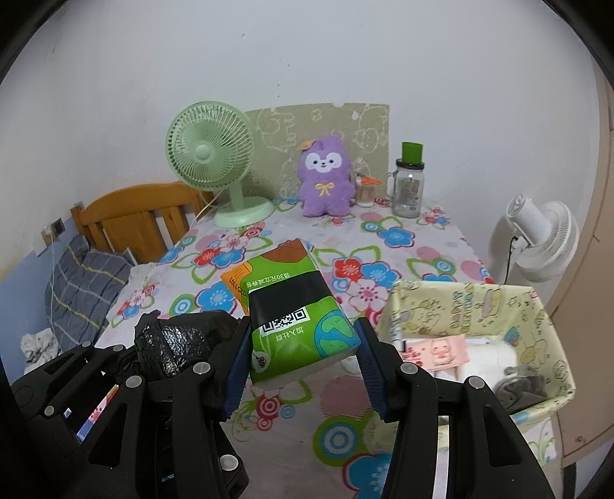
the purple plush toy located at column 327, row 189 width across (centimeters): 12.6
the purple plush toy located at column 327, row 189 or the yellow patterned basket located at column 429, row 309 farther away: purple plush toy
the yellow patterned basket located at column 429, row 309 to the purple plush toy located at column 327, row 189 straight line (centimeters): 39.8
